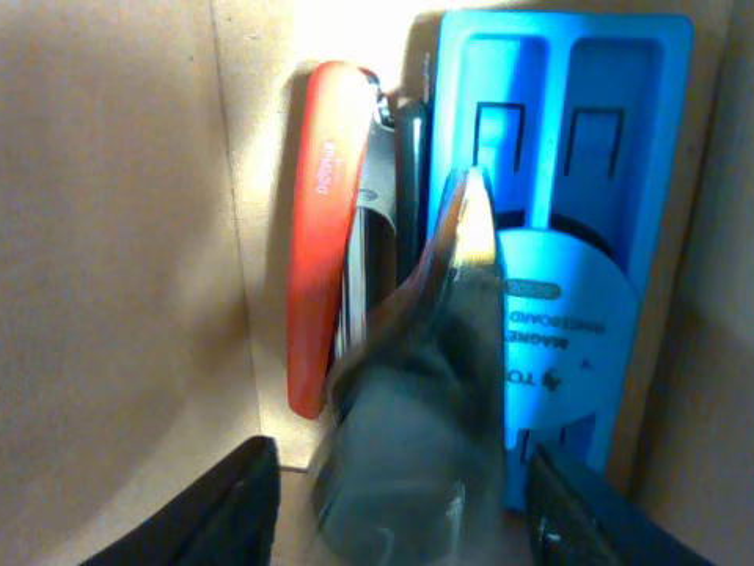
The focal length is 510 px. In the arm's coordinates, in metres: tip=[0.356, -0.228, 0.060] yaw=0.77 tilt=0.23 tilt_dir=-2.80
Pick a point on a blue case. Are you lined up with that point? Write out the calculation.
Blue case: pixel (563, 84)
Where the gripper would land: (393, 464)
Error right in the image ~ 0.026 m
Error up in the image ~ 0.067 m
Image right, in the arm's axes = (cos(yaw), sin(yaw)) = (cos(0.77), sin(0.77)) = (0.718, 0.696)
Image up, in the arm's axes = (-sin(yaw), cos(yaw)) = (-0.696, 0.718)
Move = error right * image right + error up * image up = 0.026 * (0.718, 0.696) + 0.067 * (-0.696, 0.718) = (-0.028, 0.066) m
Goal = tip + move = (0.356, -0.228) + (-0.028, 0.066) = (0.328, -0.162) m
Distance to move = sqrt((-0.028)**2 + 0.066**2) = 0.072 m
Lined up (within 0.02 m)? 0.072 >= 0.02, so no
